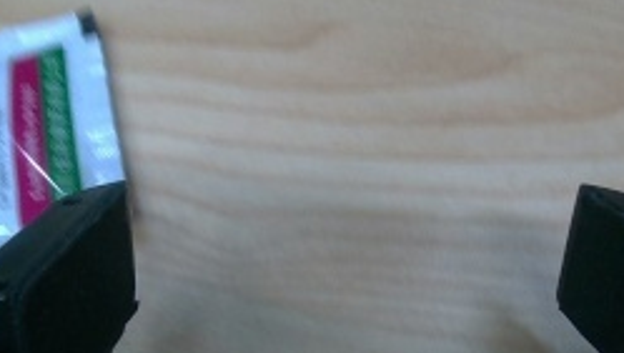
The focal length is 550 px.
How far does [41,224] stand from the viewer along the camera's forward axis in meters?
0.08

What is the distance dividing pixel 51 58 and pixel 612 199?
13.4cm

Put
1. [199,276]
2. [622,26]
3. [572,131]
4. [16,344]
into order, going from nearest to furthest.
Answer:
1. [16,344]
2. [199,276]
3. [572,131]
4. [622,26]

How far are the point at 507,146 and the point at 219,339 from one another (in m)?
0.08

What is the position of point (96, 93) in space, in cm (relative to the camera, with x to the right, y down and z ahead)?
(-5.5, -2.1, 13.7)

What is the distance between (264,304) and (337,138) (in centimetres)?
4.6

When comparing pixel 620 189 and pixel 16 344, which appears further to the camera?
pixel 620 189

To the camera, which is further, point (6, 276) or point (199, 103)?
point (199, 103)

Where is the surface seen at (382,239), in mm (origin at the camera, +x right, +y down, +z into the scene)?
(15, 14, 121)

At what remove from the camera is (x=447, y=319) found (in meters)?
0.11

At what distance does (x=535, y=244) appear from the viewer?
12.1cm

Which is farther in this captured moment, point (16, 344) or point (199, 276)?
point (199, 276)

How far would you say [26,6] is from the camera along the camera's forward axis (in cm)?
16.1

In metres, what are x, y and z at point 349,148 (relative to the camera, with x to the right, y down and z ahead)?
(0.009, -0.007, 0.134)

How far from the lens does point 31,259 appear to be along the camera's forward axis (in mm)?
67

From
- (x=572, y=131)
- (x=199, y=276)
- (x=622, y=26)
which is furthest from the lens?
(x=622, y=26)

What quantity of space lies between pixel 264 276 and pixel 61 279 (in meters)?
0.05

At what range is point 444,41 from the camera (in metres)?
0.15

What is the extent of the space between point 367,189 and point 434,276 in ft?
0.08

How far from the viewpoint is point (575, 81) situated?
0.484 feet

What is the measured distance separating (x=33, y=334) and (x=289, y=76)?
10.0cm

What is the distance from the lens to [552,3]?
0.540 ft

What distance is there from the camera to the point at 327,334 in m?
0.11
